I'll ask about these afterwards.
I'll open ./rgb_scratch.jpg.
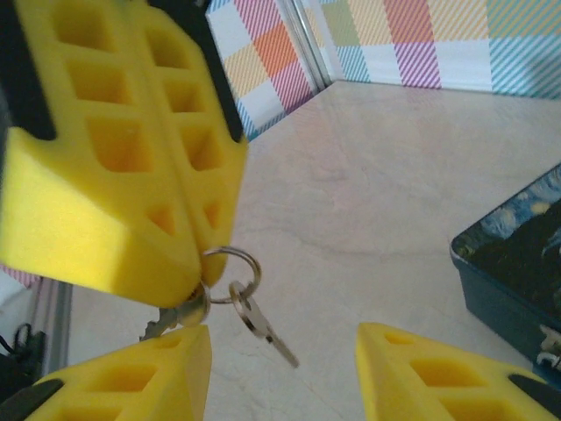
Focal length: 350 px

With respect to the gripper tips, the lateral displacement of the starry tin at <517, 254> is 0.16 m right.
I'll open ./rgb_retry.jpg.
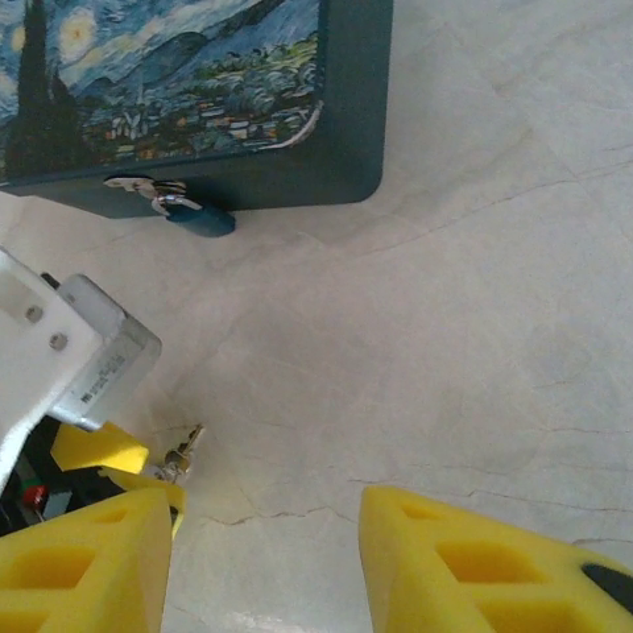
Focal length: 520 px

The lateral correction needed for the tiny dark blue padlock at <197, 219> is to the left.
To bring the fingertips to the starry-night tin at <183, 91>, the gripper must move 0.03 m left, 0.06 m up and 0.13 m forward.
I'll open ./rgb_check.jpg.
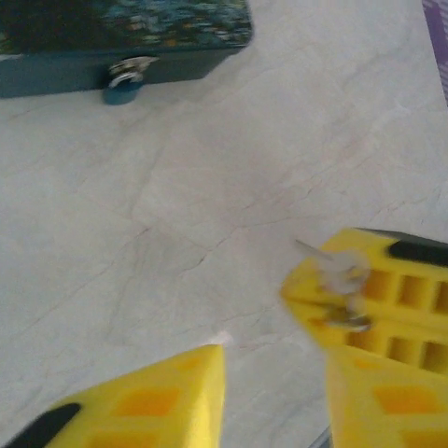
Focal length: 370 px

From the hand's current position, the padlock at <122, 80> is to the left.
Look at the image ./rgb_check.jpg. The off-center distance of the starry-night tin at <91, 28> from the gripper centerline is 0.10 m left.
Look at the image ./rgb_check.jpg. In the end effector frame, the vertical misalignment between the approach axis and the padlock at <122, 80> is 0.05 m up.
